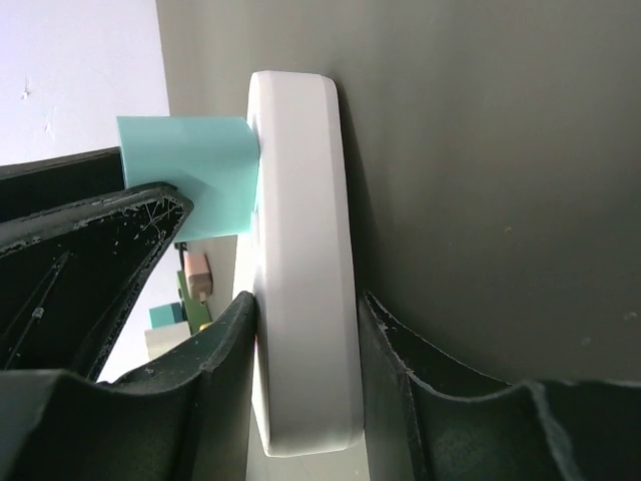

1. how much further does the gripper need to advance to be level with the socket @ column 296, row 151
3.1 centimetres
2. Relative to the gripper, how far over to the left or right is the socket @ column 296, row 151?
Left by 0.5 centimetres
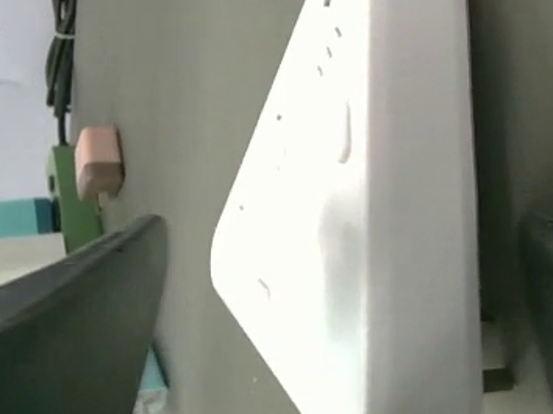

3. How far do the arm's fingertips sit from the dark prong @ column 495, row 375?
5.7 centimetres
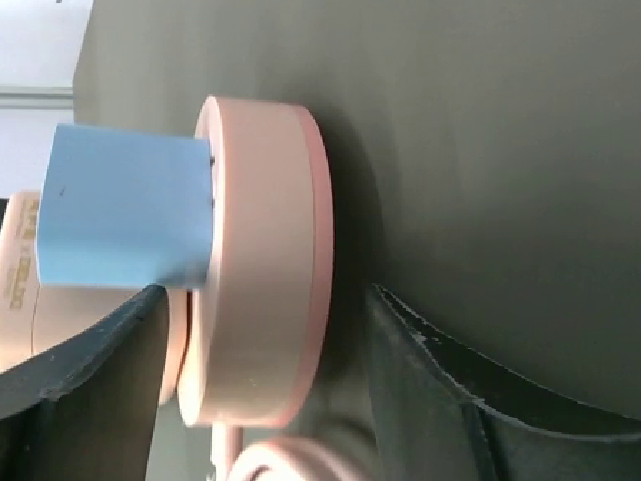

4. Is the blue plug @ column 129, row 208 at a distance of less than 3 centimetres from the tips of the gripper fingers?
Nope
